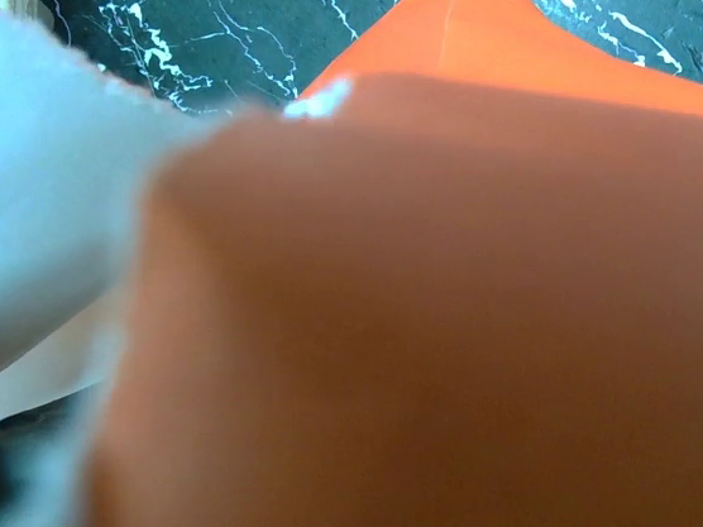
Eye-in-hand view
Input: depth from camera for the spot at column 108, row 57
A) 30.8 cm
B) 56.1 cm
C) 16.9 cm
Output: A) 30.8 cm
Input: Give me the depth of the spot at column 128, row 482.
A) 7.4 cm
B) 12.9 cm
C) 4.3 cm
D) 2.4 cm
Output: A) 7.4 cm
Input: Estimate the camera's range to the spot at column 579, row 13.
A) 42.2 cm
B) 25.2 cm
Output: B) 25.2 cm
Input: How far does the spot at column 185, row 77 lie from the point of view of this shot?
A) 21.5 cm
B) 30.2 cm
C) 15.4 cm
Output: B) 30.2 cm
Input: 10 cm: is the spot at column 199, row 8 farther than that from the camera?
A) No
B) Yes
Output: B) Yes
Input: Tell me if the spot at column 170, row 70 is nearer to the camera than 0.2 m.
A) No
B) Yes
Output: A) No
